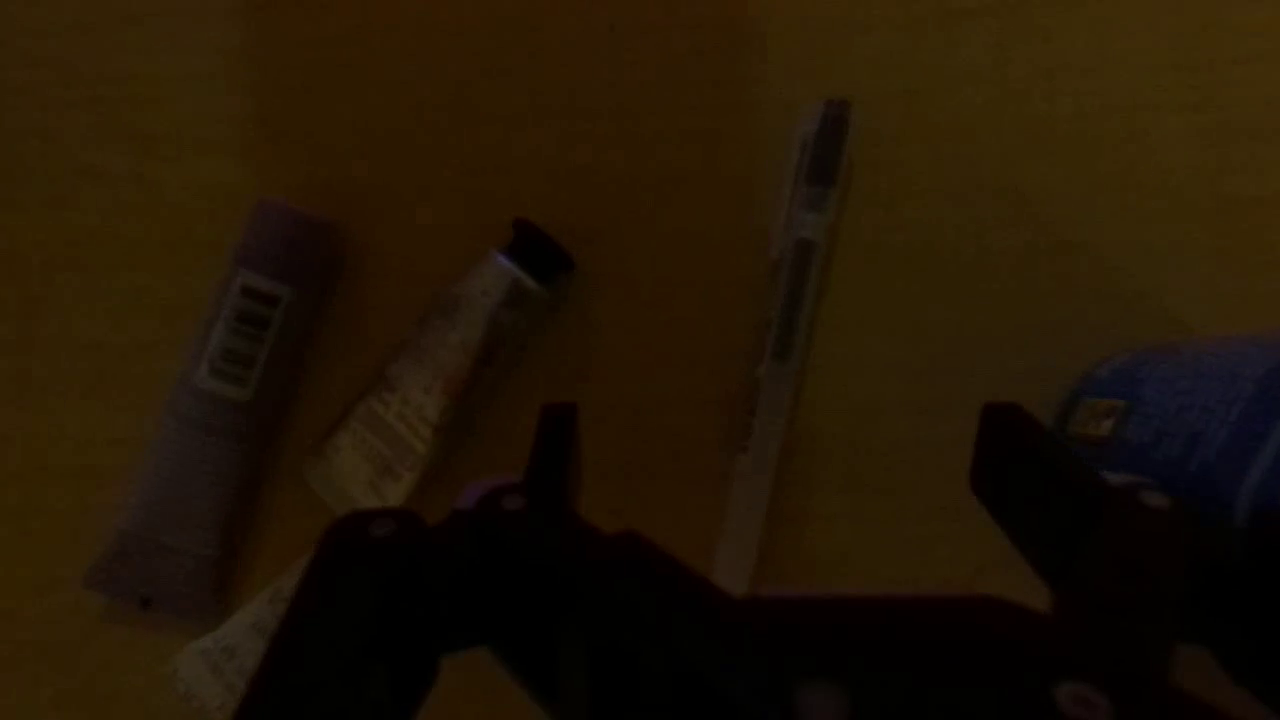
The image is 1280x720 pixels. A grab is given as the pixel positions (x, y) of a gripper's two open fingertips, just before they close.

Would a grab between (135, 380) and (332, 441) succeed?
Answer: Yes

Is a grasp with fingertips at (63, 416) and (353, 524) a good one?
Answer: Yes

